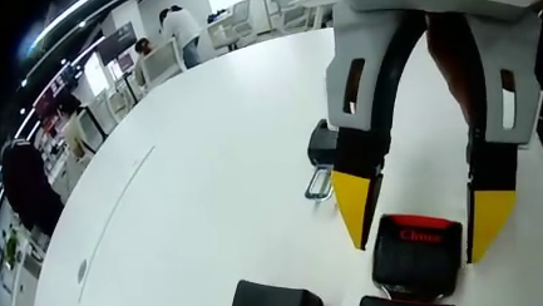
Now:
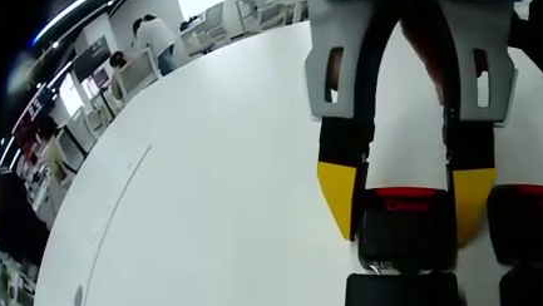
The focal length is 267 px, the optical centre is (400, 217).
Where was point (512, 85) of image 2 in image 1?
moved
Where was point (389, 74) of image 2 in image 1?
hidden
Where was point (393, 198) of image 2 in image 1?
moved
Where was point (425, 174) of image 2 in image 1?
hidden
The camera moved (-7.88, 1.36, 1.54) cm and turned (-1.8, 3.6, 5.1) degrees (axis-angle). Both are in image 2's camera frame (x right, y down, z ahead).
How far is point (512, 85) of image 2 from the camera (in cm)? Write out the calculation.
In image 1: it moved, so can't triangulate
Depth by eye ≈ 10.8 cm
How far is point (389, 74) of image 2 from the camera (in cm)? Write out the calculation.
In image 1: hidden, so can't triangulate
Depth by eye ≈ 27.0 cm
